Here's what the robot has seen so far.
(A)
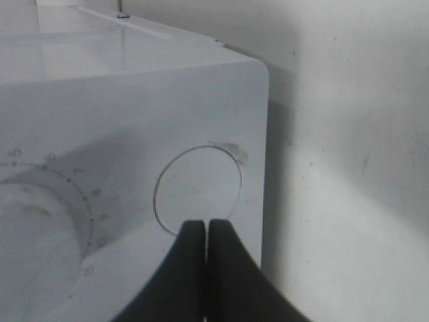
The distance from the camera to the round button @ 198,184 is 0.158 metres.
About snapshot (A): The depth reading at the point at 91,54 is 0.161 metres.
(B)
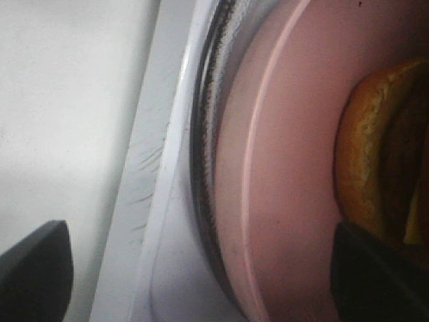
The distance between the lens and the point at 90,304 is 0.217 metres.
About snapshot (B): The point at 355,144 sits 0.238 metres from the camera.
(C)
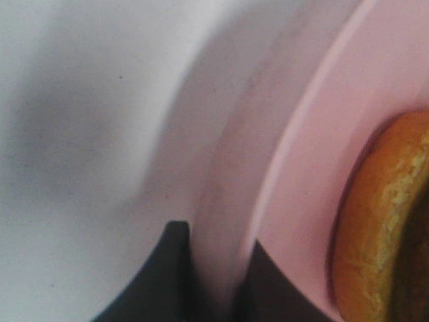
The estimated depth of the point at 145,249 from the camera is 0.162 metres.
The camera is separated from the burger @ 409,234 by 0.141 metres.
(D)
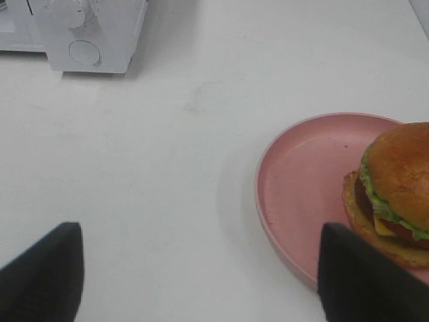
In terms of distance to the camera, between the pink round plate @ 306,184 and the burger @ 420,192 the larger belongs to the pink round plate.
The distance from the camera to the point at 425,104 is 0.515 metres.
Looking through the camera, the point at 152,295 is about 0.357 metres away.
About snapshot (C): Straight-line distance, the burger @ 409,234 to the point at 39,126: 0.121 metres.
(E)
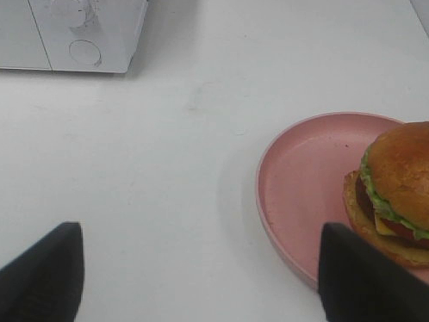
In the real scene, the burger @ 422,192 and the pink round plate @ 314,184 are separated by 0.117 metres, point to point.
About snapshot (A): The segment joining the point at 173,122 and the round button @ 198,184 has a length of 0.026 metres.
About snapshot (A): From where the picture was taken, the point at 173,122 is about 0.145 metres away.
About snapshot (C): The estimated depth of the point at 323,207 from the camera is 0.142 metres.
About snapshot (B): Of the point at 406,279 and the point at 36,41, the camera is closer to the point at 406,279.
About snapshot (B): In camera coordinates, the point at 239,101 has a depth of 0.170 metres.
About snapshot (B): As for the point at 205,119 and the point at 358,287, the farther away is the point at 205,119.
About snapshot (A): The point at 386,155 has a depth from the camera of 0.136 metres.
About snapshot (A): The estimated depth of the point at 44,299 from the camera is 0.127 metres.
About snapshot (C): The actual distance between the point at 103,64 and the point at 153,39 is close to 0.022 metres.
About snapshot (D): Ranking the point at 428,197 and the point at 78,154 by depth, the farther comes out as the point at 78,154.
